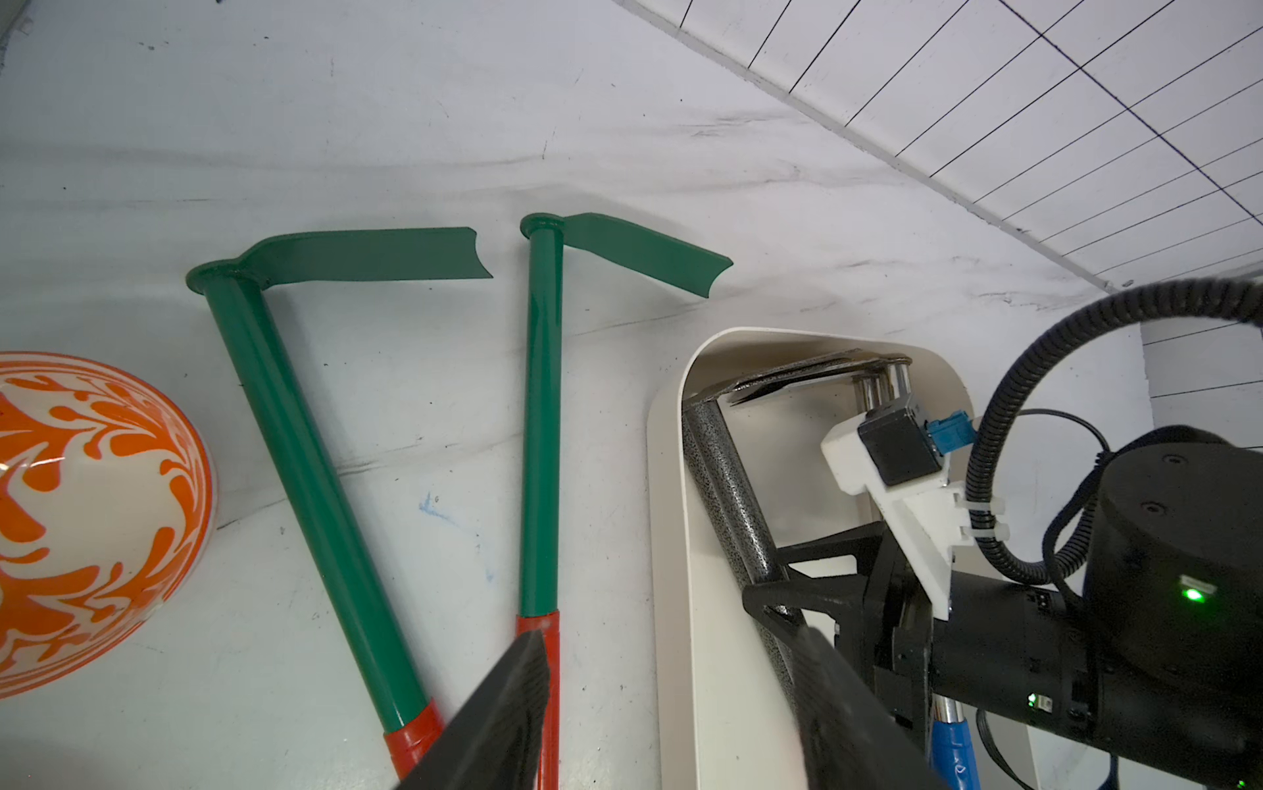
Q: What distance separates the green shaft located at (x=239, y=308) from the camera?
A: Around 21.6 cm.
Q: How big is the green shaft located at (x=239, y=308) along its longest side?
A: Around 22.3 cm.
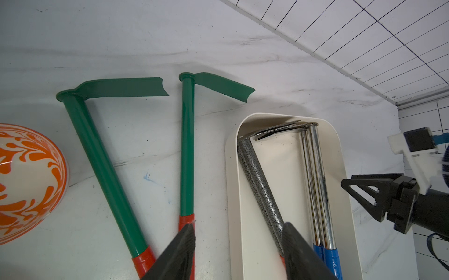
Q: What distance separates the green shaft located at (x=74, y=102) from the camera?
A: Around 21.2 cm.
